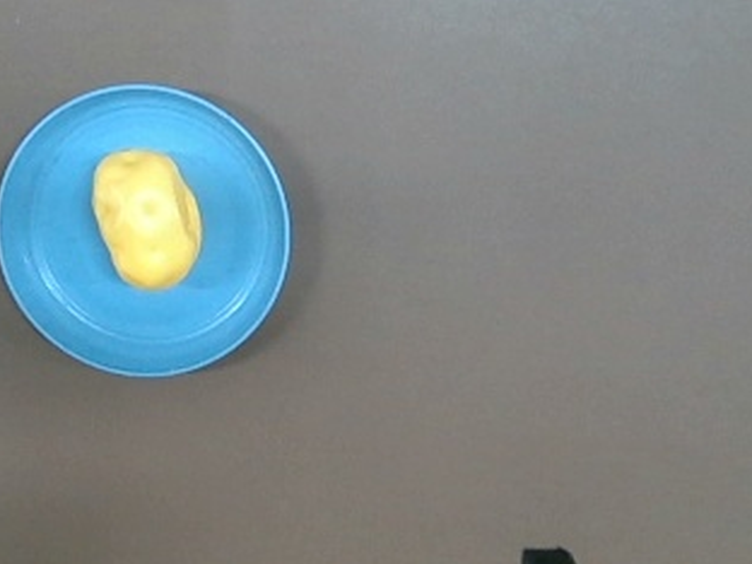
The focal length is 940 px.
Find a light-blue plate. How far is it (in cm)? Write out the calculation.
Pixel: (124, 331)
Edges: (143, 85), (143, 374)
Apparent span = 374 - 85 = 289 px
Actual span ≈ 19.7 cm
Depth = focal length × actual span / apparent span = 940 × 19.7 / 289 = 64.1 cm
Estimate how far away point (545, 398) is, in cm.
65.5
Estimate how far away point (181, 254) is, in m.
0.594
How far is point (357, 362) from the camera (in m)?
0.656
